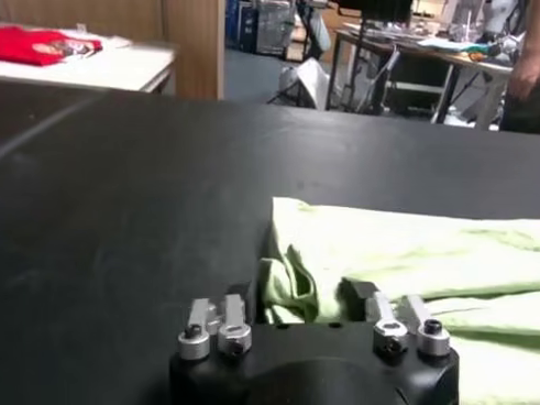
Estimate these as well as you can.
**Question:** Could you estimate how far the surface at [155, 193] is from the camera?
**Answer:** 320 mm.

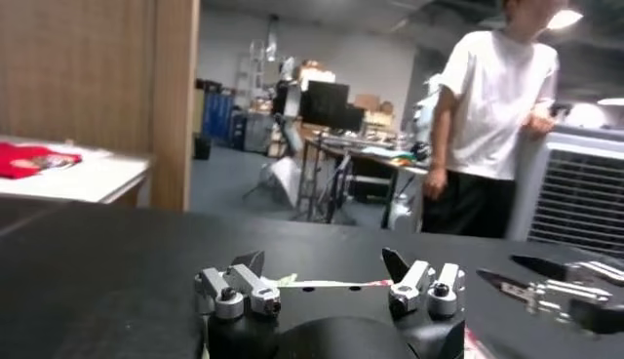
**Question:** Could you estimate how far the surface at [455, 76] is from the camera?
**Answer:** 1249 mm.

